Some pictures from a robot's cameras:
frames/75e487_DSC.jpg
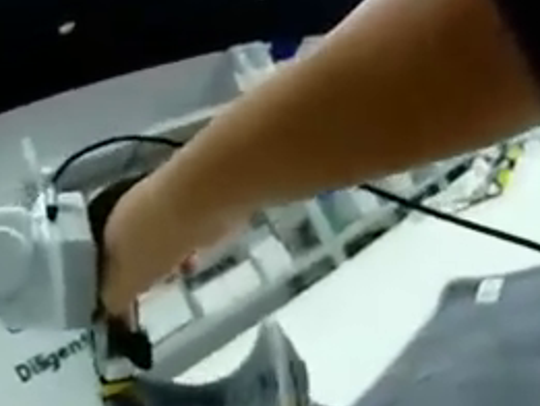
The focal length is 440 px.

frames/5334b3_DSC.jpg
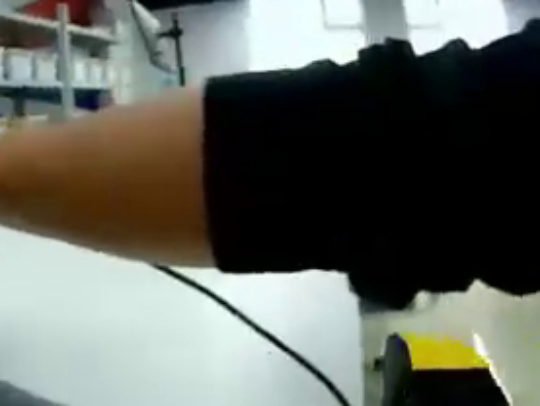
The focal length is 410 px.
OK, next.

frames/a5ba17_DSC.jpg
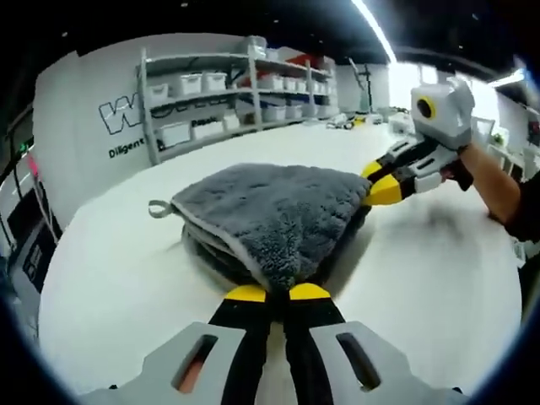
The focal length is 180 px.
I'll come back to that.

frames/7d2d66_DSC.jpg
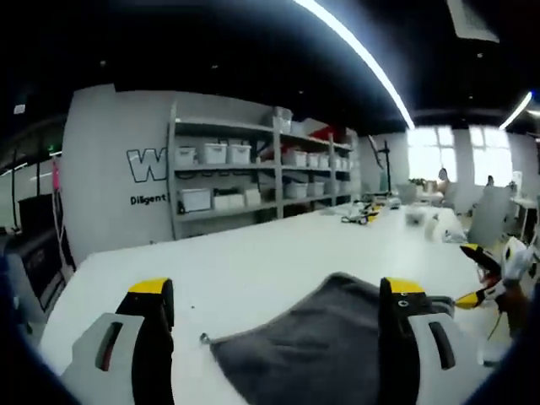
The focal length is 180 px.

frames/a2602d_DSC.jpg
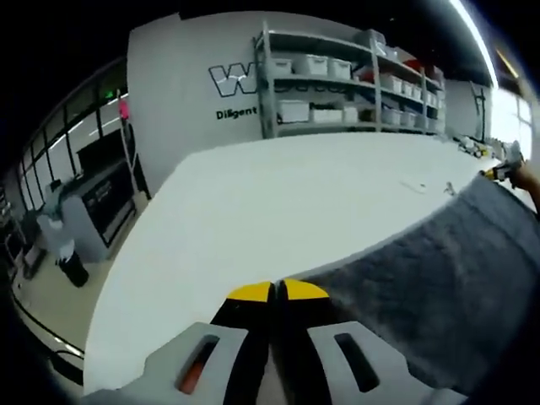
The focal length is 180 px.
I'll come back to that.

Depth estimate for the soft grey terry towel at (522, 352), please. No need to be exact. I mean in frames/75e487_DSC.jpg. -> 36cm
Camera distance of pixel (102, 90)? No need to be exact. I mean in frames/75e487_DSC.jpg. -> 313cm
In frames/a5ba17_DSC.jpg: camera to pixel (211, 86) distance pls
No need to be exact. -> 172cm
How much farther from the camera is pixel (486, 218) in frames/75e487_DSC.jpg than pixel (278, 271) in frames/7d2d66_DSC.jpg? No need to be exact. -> 43cm
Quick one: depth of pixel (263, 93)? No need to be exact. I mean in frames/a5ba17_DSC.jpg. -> 295cm
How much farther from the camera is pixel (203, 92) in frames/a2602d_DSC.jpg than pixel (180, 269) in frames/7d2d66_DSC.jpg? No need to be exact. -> 129cm
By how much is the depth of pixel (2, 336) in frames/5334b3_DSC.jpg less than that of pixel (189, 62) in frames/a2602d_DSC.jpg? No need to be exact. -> 124cm
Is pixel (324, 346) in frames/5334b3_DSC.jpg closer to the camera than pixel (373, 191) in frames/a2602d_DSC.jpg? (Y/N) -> N
